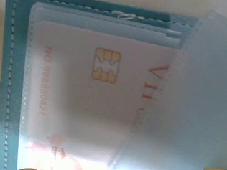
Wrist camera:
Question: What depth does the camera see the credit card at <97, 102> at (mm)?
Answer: About 105 mm from the camera.

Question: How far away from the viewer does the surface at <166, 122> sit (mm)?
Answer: Roughly 101 mm from the viewpoint.

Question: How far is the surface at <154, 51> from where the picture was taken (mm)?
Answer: That's 97 mm.

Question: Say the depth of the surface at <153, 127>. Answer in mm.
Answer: About 102 mm from the camera.

